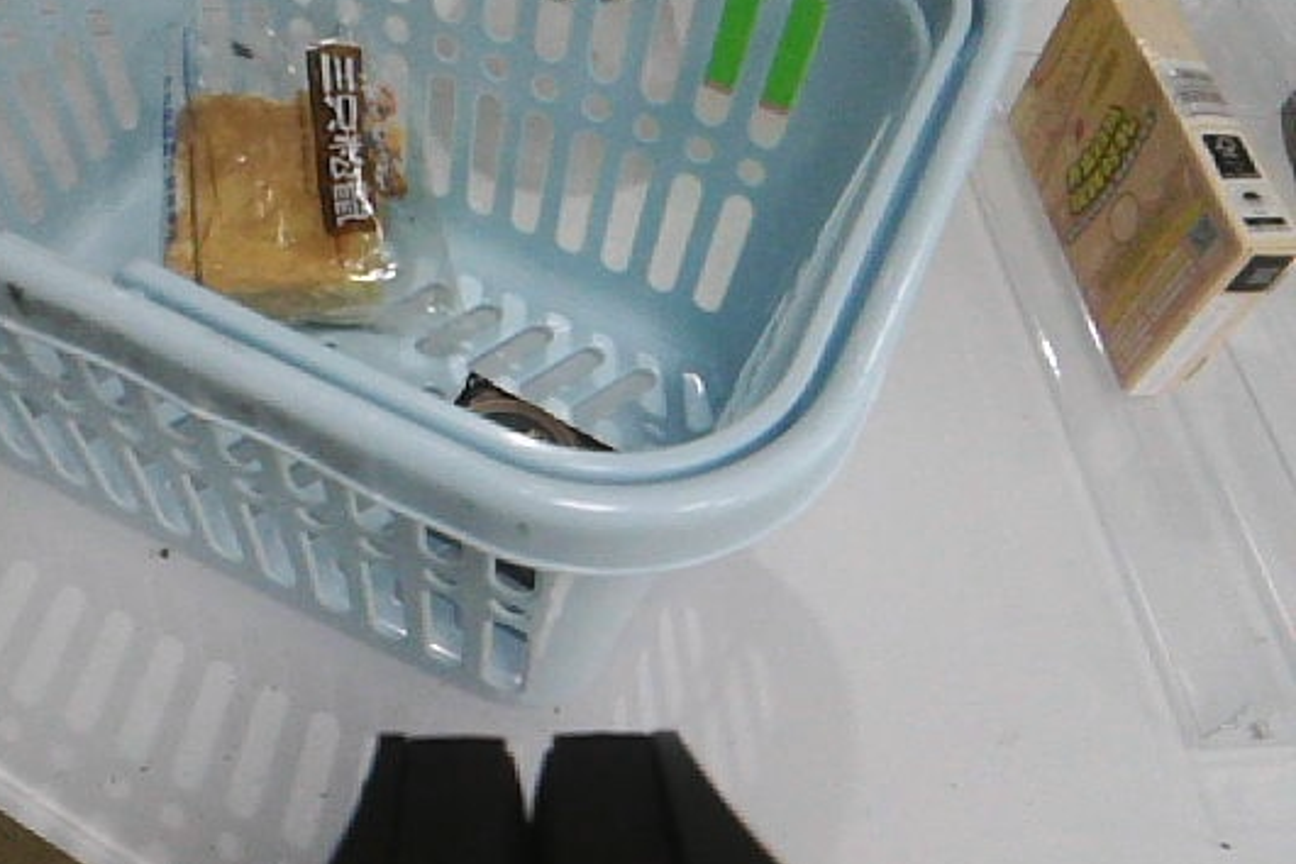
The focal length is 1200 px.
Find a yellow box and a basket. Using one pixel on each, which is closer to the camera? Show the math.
Yellow box: pixel (1148, 176), depth ≈ 44.8 cm
Basket: pixel (543, 491), depth ≈ 21.3 cm
Compare the depths: 21.3 < 44.8
Closer to the camera: basket
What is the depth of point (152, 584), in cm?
40.5
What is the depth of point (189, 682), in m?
0.39
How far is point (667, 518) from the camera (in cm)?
21.5
